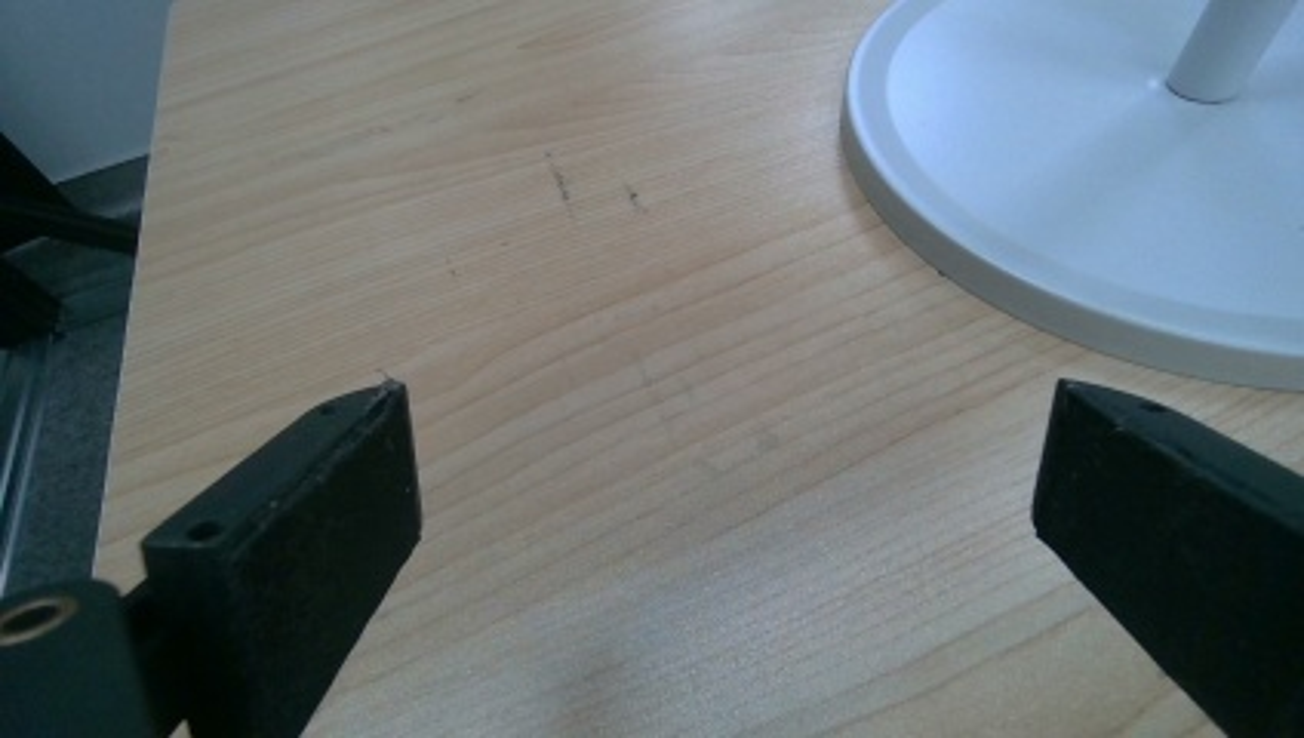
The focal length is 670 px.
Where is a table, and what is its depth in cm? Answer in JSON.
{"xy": [508, 309], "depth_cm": 19.8}
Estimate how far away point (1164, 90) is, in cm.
20.1
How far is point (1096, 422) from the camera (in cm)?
8.2
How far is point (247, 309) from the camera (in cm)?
21.2
